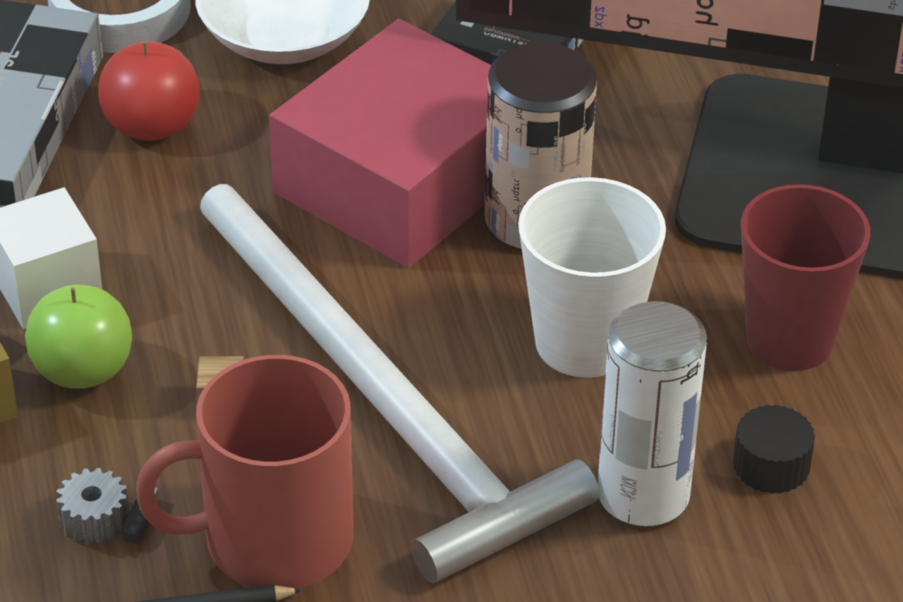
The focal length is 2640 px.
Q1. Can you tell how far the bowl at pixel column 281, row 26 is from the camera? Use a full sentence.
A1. The bowl at pixel column 281, row 26 has a depth from the camera of 1.8 m.

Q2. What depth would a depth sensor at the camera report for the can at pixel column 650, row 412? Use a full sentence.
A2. The depth at the can at pixel column 650, row 412 is 1.4 m.

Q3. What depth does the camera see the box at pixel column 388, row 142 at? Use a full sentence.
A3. Seen from the camera, the box at pixel column 388, row 142 lies at a depth of 1.6 m.

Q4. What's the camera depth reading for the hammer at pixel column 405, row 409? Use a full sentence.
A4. The estimated depth of the hammer at pixel column 405, row 409 from the camera is 1.5 m.

